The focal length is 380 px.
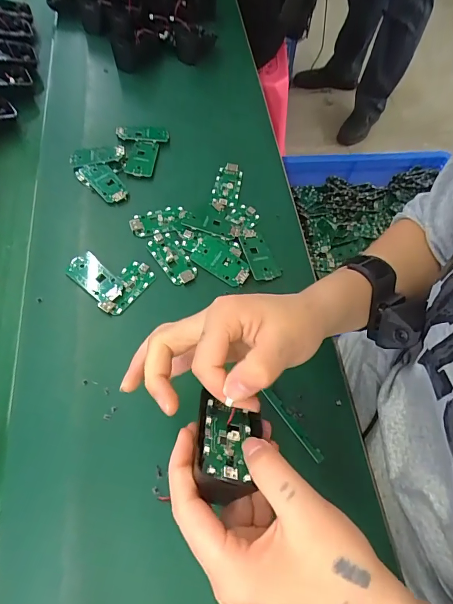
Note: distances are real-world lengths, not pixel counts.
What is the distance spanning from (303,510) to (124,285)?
10.46 inches

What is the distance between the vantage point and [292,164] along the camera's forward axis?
85.0 cm

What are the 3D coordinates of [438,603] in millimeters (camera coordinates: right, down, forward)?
(180, 256, 318)

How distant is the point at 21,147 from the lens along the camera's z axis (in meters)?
0.472

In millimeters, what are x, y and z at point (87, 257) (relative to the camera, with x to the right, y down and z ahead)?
(-142, -46, 385)

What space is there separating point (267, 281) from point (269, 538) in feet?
0.818

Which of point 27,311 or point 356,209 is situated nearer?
point 27,311

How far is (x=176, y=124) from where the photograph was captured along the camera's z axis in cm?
49.3

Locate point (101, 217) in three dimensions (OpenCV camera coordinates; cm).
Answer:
(-13.8, -9.4, 41.5)

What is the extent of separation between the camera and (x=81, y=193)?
0.428 metres

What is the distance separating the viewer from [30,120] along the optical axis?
488 mm

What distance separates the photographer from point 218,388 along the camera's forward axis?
231mm

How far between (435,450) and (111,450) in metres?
0.269

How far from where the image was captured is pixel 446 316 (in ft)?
0.869

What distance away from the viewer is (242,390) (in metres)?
0.224

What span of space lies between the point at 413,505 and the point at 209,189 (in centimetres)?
37.7

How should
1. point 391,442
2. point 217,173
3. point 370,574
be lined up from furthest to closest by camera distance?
point 217,173 → point 391,442 → point 370,574

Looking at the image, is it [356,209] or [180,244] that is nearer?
[180,244]

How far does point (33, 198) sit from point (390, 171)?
788 millimetres

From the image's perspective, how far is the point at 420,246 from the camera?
0.363 meters

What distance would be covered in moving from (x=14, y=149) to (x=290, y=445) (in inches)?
18.73

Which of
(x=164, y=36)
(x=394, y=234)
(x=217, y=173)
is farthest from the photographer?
(x=164, y=36)

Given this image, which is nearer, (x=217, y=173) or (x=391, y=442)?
(x=391, y=442)
